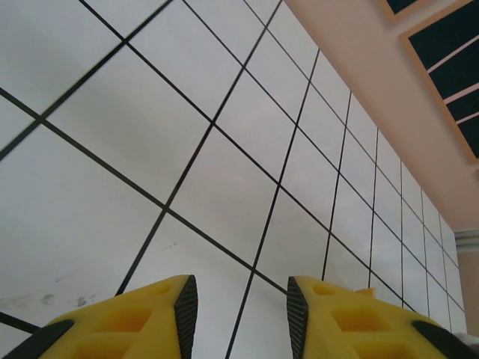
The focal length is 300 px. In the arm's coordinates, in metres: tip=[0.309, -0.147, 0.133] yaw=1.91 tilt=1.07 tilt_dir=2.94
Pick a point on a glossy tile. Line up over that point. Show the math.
Glossy tile: at (175, 41)
Going straight down, the gripper lands at: (101, 293)
Offset right in the image: about 0.028 m
Offset up in the image: about 0.223 m
Image right, in the arm's axes = (cos(yaw), sin(yaw)) = (cos(1.91), sin(1.91)) = (-0.333, 0.943)
Image up, in the arm's axes = (-sin(yaw), cos(yaw)) = (-0.943, -0.333)
Move = offset right * image right + offset up * image up = 0.028 * (-0.333, 0.943) + 0.223 * (-0.943, -0.333) = (-0.220, -0.048) m
Target = tip + move = (0.309, -0.147) + (-0.220, -0.048) = (0.089, -0.195) m
Length of the move = sqrt((-0.220)^2 + (-0.048)^2) = 0.225 m
Already lined up (within 0.02 m)? 0.225 >= 0.02, so no
